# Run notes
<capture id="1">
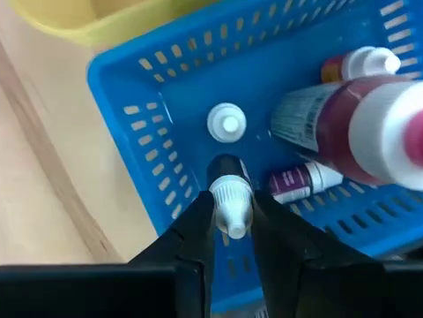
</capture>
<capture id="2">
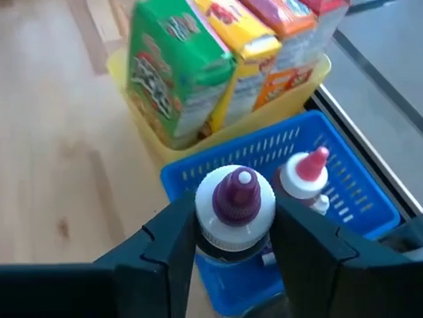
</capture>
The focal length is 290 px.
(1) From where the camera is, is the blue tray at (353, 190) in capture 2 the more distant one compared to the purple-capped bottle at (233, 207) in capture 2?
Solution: yep
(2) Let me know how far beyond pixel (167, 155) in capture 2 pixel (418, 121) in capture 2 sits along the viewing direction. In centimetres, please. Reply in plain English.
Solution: Relative to the camera, pixel (418, 121) in capture 2 is deeper than pixel (167, 155) in capture 2 by 118.5 cm.
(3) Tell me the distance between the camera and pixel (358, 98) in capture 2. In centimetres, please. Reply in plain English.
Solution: The distance from the camera to pixel (358, 98) in capture 2 is 146.6 cm.
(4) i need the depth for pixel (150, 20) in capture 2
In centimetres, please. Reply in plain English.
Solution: The camera depth at pixel (150, 20) in capture 2 is 18.9 cm.
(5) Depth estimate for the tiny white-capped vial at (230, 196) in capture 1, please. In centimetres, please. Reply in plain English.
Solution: The tiny white-capped vial at (230, 196) in capture 1 has a depth from the camera of 10.1 cm.
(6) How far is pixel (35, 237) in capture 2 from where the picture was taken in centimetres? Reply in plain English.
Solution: From where the picture was taken, pixel (35, 237) in capture 2 is about 24.7 cm away.
